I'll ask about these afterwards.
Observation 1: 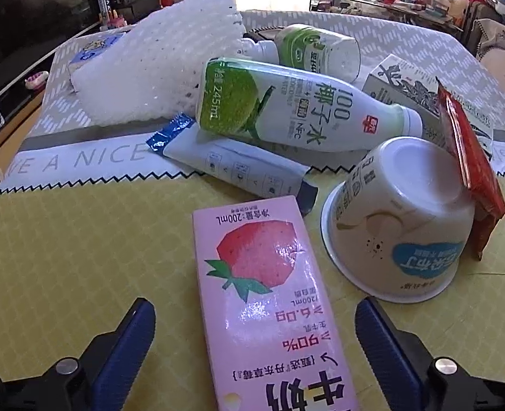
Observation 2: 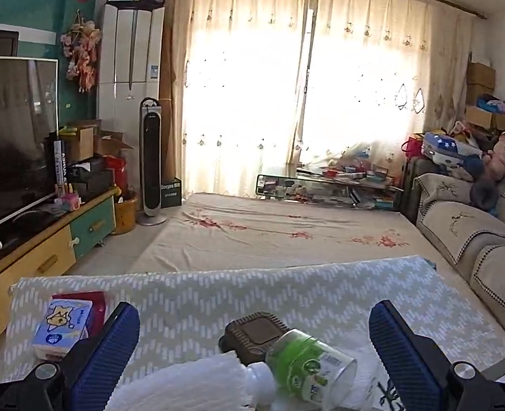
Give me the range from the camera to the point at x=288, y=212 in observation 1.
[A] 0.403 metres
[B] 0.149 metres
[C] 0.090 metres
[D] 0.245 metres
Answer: [B]
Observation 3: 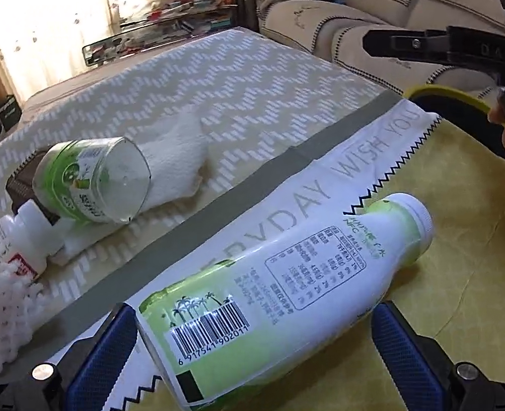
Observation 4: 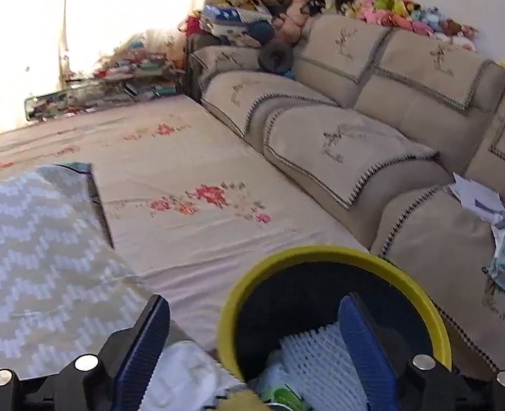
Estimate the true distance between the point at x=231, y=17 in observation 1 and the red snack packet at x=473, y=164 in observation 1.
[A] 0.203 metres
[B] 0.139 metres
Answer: [A]
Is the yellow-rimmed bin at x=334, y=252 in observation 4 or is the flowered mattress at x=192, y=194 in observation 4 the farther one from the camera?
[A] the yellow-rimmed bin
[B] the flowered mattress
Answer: [B]
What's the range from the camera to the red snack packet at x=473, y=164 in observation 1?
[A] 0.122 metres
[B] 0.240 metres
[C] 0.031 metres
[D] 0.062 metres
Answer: [A]
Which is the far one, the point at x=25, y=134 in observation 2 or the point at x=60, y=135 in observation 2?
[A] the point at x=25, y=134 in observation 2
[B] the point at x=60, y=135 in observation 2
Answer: [B]
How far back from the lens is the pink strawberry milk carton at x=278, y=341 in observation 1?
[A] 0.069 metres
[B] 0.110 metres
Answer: [B]
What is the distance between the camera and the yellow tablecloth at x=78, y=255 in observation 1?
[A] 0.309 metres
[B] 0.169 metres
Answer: [B]
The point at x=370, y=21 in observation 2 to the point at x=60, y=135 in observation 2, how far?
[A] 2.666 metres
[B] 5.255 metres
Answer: [A]
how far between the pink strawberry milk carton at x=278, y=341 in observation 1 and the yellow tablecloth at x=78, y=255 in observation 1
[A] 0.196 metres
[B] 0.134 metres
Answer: [B]
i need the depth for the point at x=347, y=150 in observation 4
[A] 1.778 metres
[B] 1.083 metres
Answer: [B]
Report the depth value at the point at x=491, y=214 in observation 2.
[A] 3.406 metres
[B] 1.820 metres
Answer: [B]
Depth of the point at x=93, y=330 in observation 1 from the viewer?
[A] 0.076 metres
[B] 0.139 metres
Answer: [B]
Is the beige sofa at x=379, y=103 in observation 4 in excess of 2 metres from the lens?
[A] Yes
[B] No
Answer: [B]
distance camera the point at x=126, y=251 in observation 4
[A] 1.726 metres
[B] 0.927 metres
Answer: [B]
